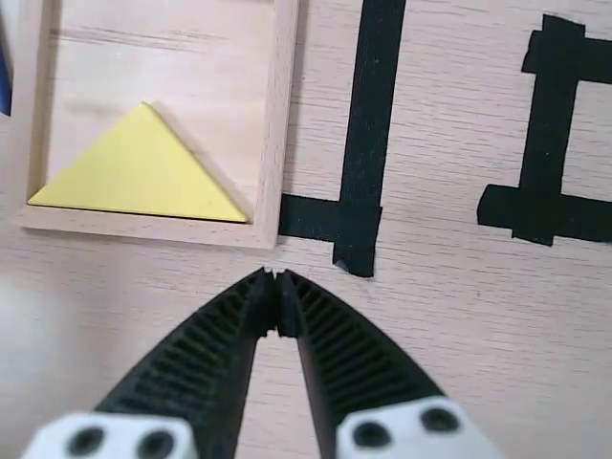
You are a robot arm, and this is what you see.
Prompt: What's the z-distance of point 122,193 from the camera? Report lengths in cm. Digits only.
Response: 18.9

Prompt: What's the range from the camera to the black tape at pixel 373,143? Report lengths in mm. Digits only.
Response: 196

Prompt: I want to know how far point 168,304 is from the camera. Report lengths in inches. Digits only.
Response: 7.9

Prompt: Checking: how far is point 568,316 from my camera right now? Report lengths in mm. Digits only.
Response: 198

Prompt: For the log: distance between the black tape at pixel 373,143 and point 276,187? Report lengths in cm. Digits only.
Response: 4.8

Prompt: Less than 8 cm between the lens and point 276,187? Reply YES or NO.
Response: NO

